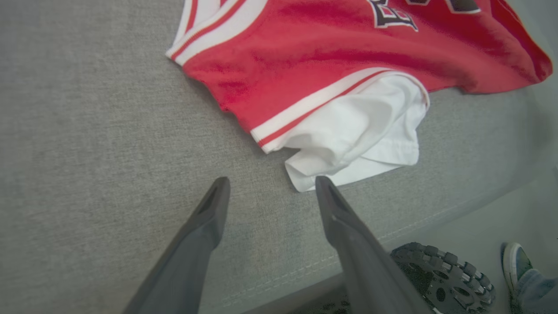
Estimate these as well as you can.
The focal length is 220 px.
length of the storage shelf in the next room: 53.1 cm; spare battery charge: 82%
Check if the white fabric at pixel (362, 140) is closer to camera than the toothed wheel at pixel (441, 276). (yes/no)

Yes.

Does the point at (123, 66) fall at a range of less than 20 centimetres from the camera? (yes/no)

Yes.

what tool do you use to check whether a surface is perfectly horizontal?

a spirit level

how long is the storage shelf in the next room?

53.1 cm

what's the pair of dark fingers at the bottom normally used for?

gripping and picking things up

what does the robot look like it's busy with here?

handling or folding clothing

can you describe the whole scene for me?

a red garment with white trim and some white cloth lie on a grey, fabric-like surface, with two dark gripper fingers reaching in from the bottom. in the lower right corner there's a chunky black wheel and part of someone's shoe and jeans.

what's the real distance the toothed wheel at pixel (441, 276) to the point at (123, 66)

~54.4 centimetres.

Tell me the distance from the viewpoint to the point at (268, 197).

~13.6 centimetres.

